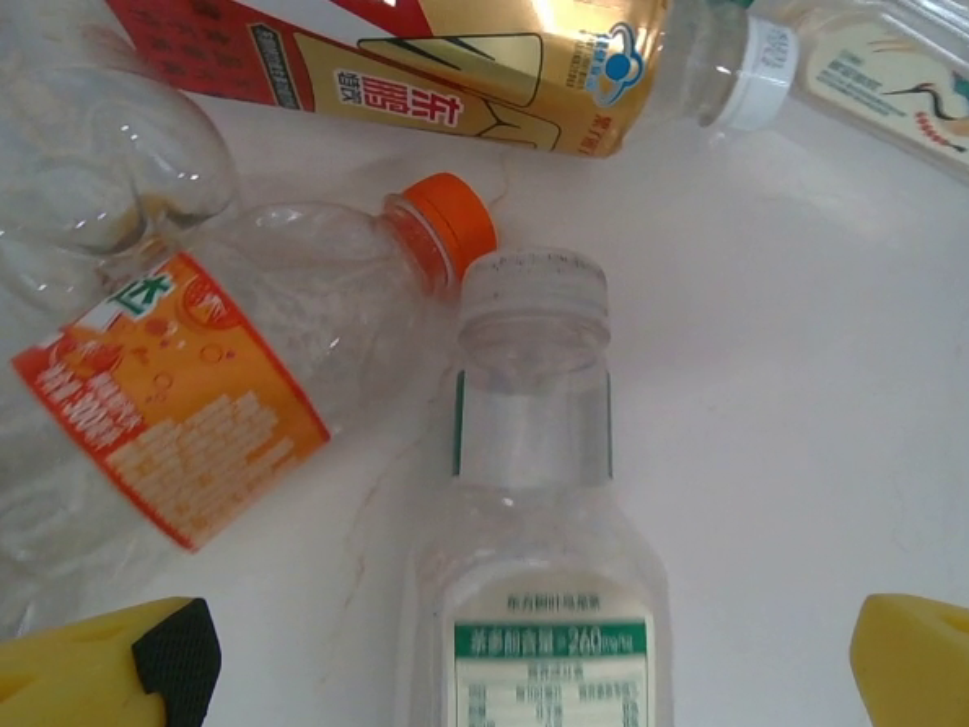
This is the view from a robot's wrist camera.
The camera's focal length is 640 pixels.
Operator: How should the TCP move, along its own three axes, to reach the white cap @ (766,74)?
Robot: 6.6 centimeters right; 7.5 centimeters up; 13.1 centimeters forward
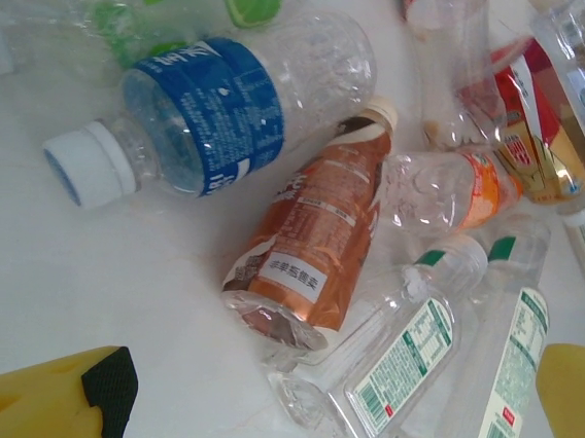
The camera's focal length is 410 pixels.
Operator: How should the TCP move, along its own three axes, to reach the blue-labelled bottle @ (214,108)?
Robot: 4.7 centimeters left; 4.1 centimeters up; 9.3 centimeters forward
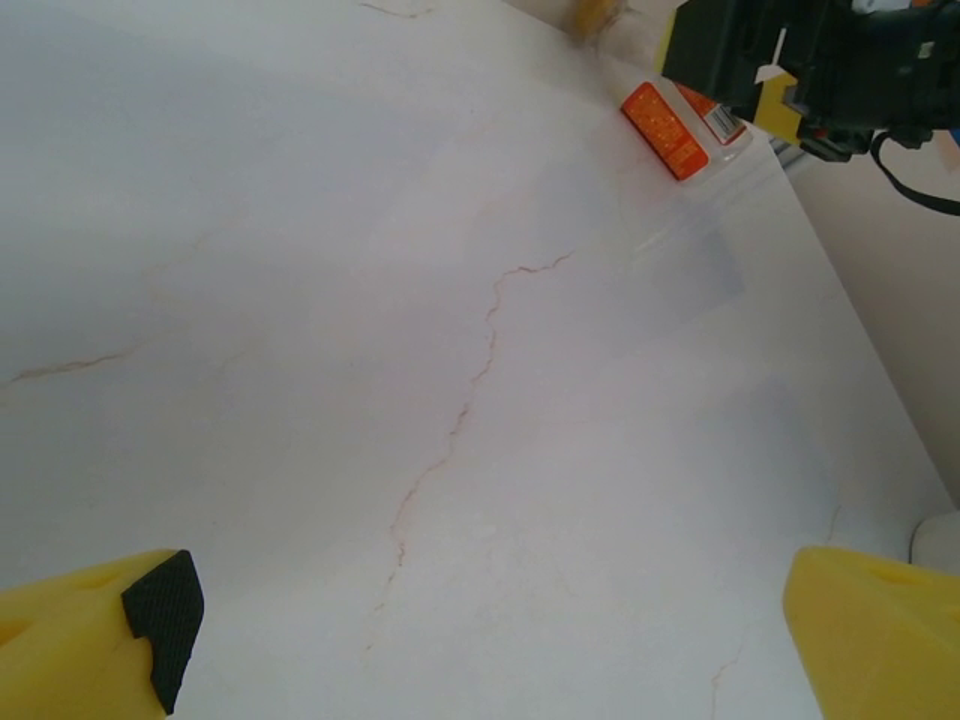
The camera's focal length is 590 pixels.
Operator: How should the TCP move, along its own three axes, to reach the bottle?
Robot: 14.6 centimeters right; 3.8 centimeters up; 37.8 centimeters forward
